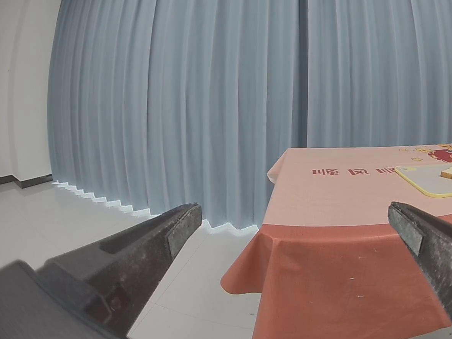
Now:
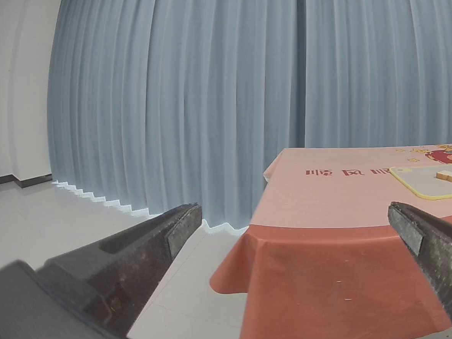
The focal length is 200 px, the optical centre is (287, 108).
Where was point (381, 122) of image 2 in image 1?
[383, 122]
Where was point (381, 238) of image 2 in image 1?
[393, 235]
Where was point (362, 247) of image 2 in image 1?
[374, 244]
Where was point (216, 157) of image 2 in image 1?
[217, 157]
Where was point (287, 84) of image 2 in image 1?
[289, 84]
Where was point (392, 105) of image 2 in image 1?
[393, 105]
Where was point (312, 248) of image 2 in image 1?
[326, 246]
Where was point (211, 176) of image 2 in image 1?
[212, 176]
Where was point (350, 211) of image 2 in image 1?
[359, 209]
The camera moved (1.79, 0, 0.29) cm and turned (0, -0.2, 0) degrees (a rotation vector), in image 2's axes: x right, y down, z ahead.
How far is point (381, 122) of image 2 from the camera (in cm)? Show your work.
In image 1: (383, 122)
Lens distortion: too large to triangulate
Estimated depth ≈ 126.6 cm
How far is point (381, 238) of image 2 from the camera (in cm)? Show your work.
In image 1: (393, 235)
Lens distortion: too large to triangulate
Estimated depth ≈ 20.3 cm
